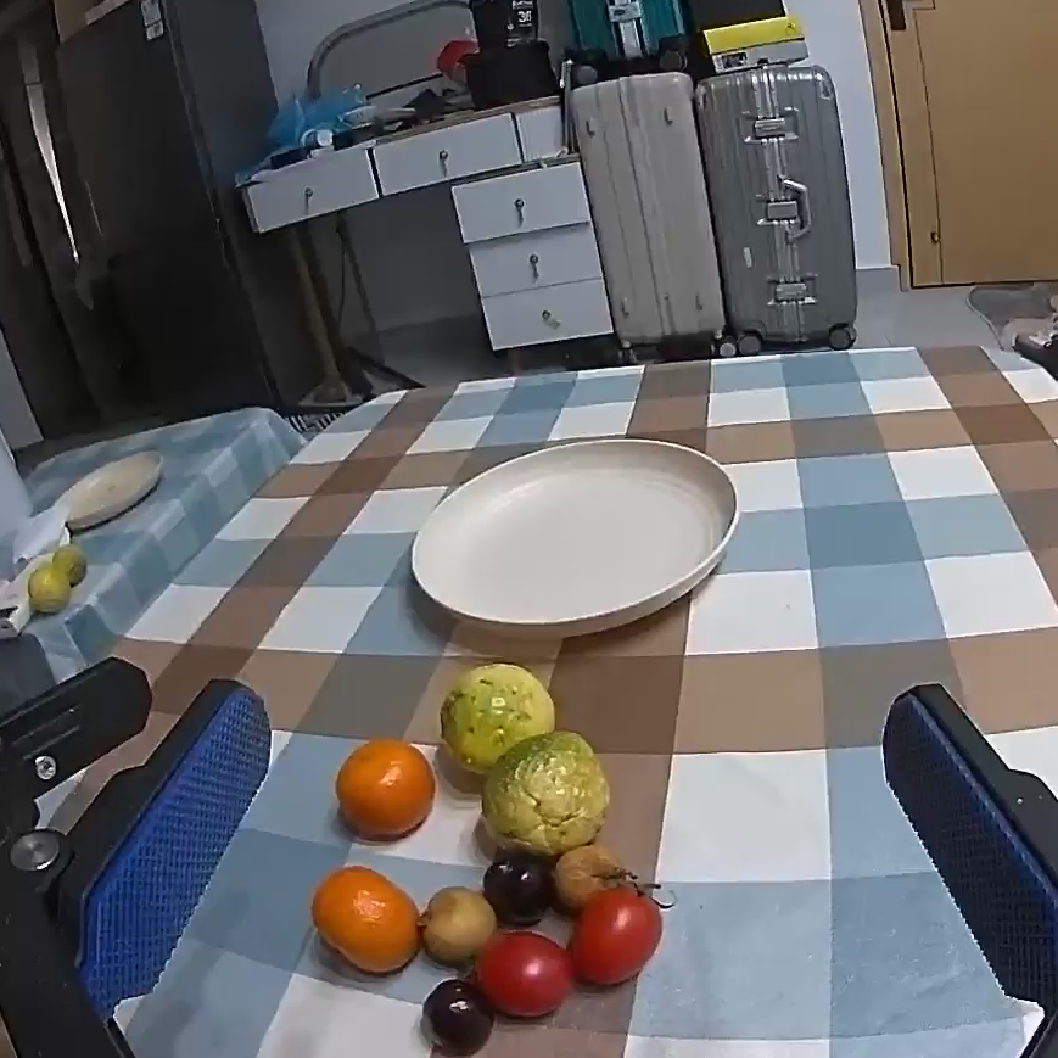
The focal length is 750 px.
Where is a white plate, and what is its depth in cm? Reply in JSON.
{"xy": [586, 536], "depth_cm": 47.1}
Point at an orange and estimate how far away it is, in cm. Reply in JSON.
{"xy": [362, 914], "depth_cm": 21.8}
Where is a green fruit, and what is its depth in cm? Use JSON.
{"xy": [497, 706], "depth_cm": 29.6}
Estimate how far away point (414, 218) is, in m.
2.354
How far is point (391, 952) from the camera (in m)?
0.217
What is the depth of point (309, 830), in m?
0.297
